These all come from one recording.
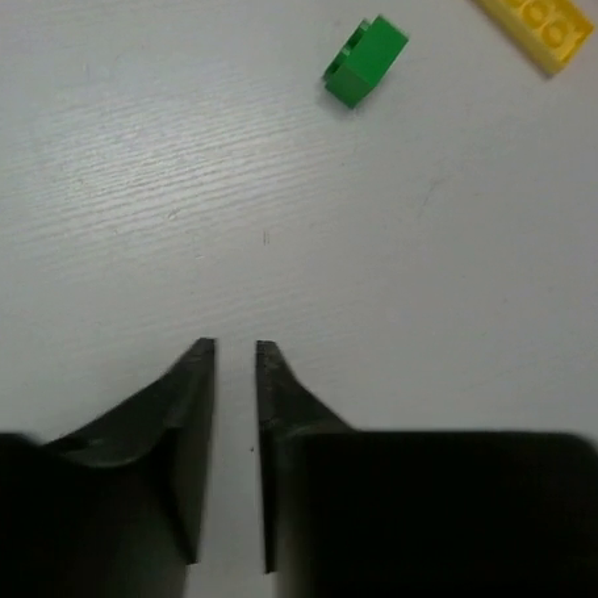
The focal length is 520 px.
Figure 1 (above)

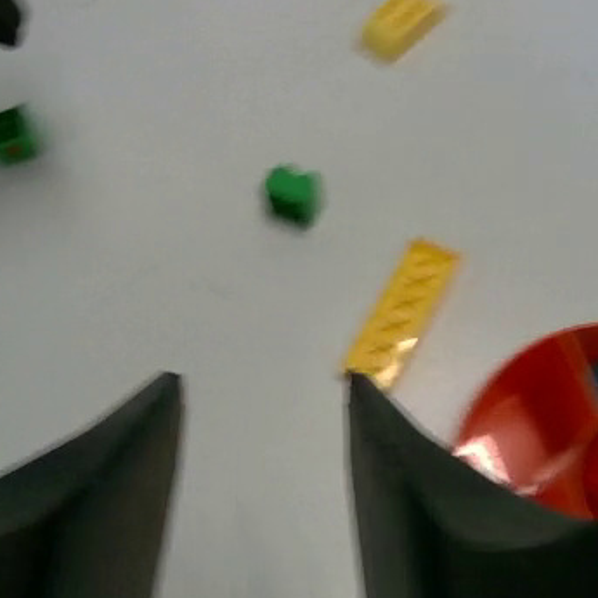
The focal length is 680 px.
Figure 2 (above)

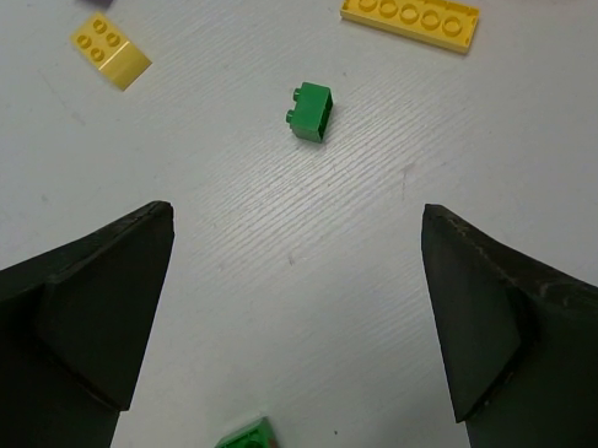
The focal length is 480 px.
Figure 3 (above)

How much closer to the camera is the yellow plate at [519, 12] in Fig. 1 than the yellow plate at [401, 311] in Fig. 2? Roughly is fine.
5 inches
